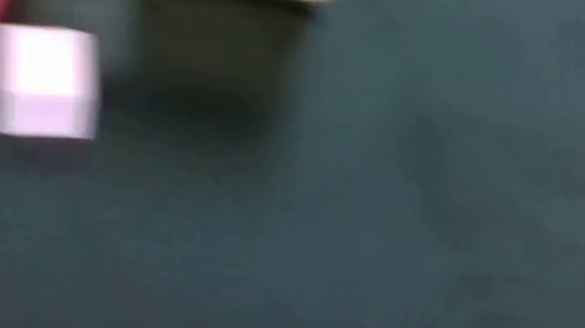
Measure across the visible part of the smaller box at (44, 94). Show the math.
Actual size ~ 5.0 cm
Opposite edges: (44, 28), (44, 136)
Size in pixels = 136 - 28 = 108 px
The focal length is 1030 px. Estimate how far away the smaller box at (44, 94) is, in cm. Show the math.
Distance from the camera = focal length * actual size / size in pixels = 1030 * 5.0 / 108 = 47.7 cm
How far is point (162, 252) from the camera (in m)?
0.465
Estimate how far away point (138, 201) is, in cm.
47.8
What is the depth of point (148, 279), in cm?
45.5
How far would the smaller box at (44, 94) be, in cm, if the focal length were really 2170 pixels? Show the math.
Distance from the camera = focal length * actual size / size in pixels = 2170 * 5.0 / 108 = 100.5 cm
